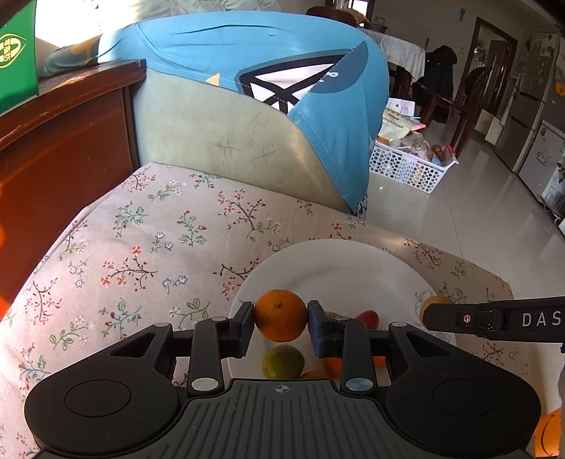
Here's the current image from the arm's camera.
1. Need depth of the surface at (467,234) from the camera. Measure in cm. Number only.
96.4
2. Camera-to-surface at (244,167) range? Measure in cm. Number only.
31.8
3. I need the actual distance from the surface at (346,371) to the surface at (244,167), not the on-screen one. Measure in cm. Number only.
29.1
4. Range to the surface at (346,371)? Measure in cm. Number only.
6.7
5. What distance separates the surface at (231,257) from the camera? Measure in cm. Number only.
25.5
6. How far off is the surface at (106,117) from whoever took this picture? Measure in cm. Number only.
24.8
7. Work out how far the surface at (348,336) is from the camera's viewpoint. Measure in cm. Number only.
9.4
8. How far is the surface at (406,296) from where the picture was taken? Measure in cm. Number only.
23.7
